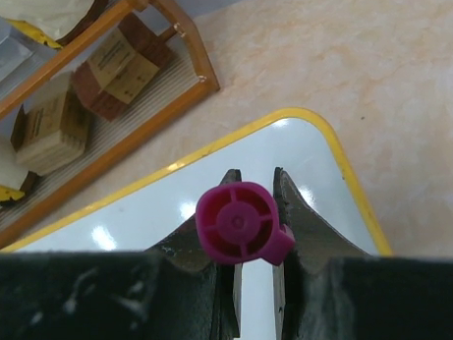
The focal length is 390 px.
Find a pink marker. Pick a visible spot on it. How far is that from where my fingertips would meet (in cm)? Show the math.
Where the fingertips would meet: at (261, 178), depth ≈ 14.9 cm
Pink marker: at (239, 230), depth ≈ 7.5 cm
Ahead = object depth - fingertip depth = 7.5 - 14.9 = -7.4 cm
Right of the fingertips ≈ -0.3 cm
Down from the fingertips ≈ 0.0 cm
Total distance = √(ahead² + right² + down²) = √((-7.4)² + (-0.3)² + 0.0²) = 7.4 cm
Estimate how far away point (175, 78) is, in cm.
58.6
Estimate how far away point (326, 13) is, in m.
0.505
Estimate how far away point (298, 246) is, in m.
0.082
